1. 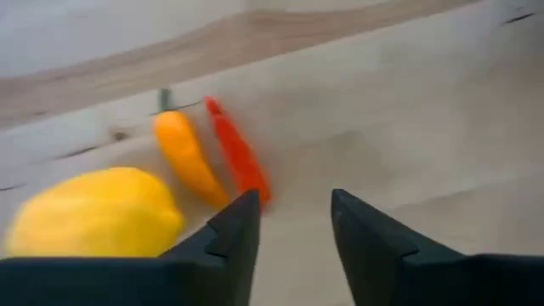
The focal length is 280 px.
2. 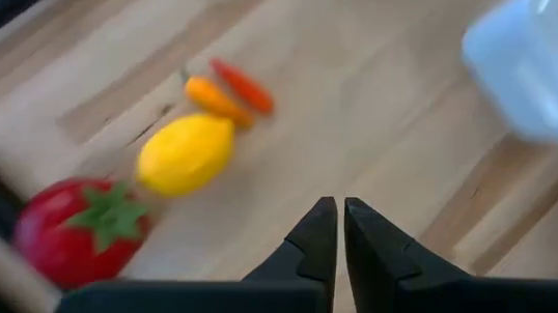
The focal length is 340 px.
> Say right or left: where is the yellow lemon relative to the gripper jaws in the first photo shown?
left
